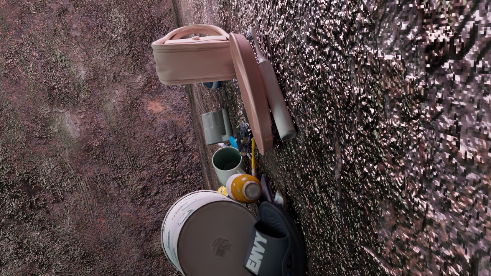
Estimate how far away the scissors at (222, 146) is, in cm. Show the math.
Edges: (223, 142), (223, 192)
Actual size across the line of sight ≈ 17.3 cm
Size in pixels = 192 - 142 = 50 px
Focal length ≈ 350 px
Depth = focal length × actual size / size in pixels = 350 × 17.3 / 50 = 121.1 cm
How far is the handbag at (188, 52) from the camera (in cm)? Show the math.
Edges: (153, 54), (231, 54)
Actual size across the line of sight ≈ 18.7 cm
Size in pixels = 231 - 153 = 78 px
Depth = focal length × actual size / size in pixels = 350 × 18.7 / 78 = 83.9 cm
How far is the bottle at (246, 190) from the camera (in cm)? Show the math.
Edges: (226, 188), (261, 188)
Actual size across the line of sight ≈ 8.4 cm
Size in pixels = 261 - 226 = 35 px
Depth = focal length × actual size / size in pixels = 350 × 8.4 / 35 = 84.0 cm
